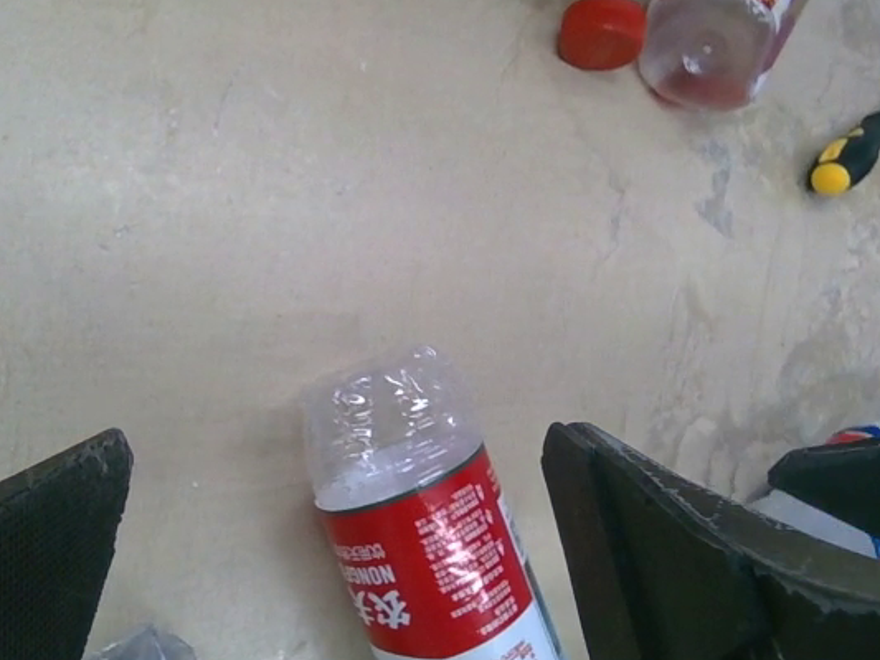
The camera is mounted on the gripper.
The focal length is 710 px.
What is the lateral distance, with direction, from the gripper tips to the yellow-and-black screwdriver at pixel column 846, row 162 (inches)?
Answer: 11in to the right.
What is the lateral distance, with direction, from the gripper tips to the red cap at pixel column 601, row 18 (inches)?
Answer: 4in to the right.
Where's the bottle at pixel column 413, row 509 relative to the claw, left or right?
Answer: Right.
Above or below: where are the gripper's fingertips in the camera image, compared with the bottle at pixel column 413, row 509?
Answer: Above.
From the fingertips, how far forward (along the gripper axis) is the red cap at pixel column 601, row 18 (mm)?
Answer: Around 250mm.
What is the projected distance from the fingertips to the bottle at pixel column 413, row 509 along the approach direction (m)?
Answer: Around 0.02m.
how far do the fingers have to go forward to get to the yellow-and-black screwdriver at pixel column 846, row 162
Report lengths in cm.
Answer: Around 28cm.
